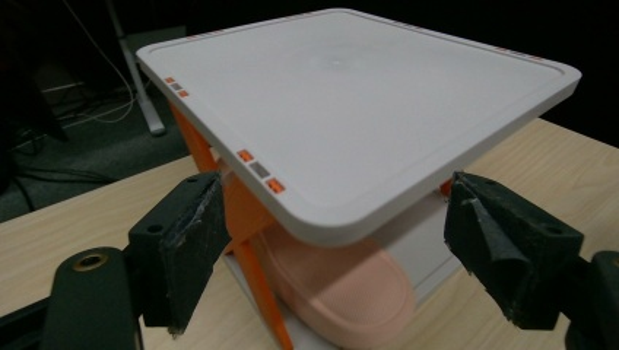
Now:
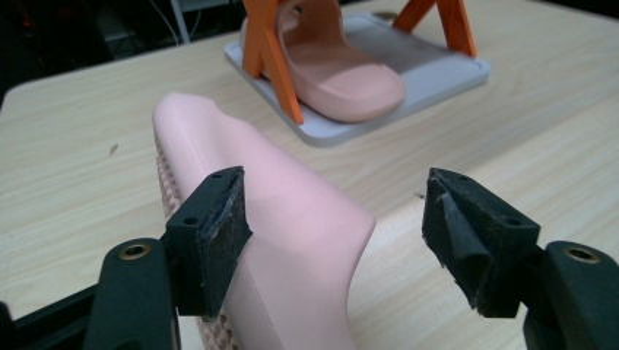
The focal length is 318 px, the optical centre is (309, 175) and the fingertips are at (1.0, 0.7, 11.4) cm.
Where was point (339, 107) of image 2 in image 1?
[338, 335]
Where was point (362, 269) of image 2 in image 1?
out of view
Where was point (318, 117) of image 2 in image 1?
[310, 333]
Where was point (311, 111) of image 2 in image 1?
[300, 323]
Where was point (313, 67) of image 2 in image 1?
[300, 264]
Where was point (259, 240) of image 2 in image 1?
out of view
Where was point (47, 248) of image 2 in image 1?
out of view
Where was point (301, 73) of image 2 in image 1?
[288, 277]
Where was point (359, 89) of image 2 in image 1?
[362, 313]
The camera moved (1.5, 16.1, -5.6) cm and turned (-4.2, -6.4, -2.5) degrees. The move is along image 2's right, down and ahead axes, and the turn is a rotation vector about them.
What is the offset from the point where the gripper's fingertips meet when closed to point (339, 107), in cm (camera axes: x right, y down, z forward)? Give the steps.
In image 1: (338, 335)
Lens distortion: small
With the camera's turn undone = (338, 335) rotated by (4.2, 6.4, 2.5) degrees = (366, 311)
Disparity in y = 311 - 107 = 204 px
Pixels from centre = 311 - 175 = 136 px
Depth = (focal length * move down - pixels from centre * move ahead) / disparity = (318 * 16.1 - 136 * (-5.6)) / 204 = (5119.8 - (-761.6)) / 204 = 5881.4 / 204 = 28.8 cm
Right of the camera = (x - centre x) * depth / focal length = (339 - 309) * 28.8 / 318 = 2.7 cm
Down from the camera = (y - centre y) * depth / focal length = (107 - 175) * 28.8 / 318 = -6.2 cm
Offset = (right, down, depth) - fingertips = (2.7, -6.2, 28.8) - (1.0, 0.7, 11.4) = (1.7, -6.9, 17.4) cm
Between the fingers? no
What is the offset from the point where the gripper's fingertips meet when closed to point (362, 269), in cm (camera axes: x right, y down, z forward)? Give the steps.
In image 1: out of view, so can't triangulate
Depth: about 20.5 cm
Right of the camera = (x - centre x) * depth / focal length = (362 - 309) * 20.5 / 318 = 3.4 cm
Down from the camera = (y - centre y) * depth / focal length = (269 - 175) * 20.5 / 318 = 6.1 cm
Offset = (right, down, depth) - fingertips = (3.4, 6.1, 20.5) - (1.0, 0.7, 11.4) = (2.4, 5.4, 9.1) cm
Between the fingers? no
